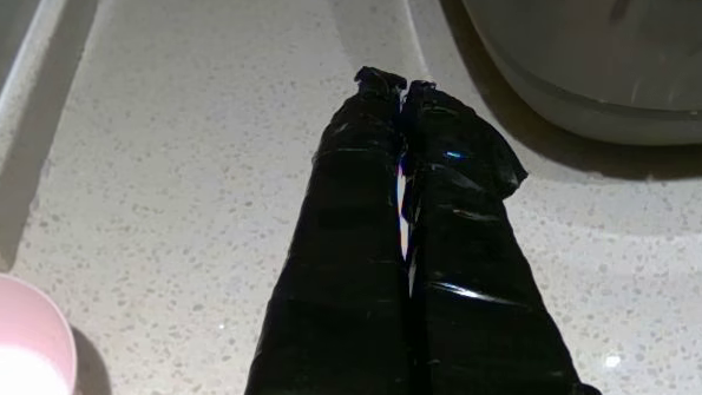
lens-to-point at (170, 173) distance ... 42 cm.
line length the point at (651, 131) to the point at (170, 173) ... 25 cm.
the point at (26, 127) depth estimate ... 40 cm.
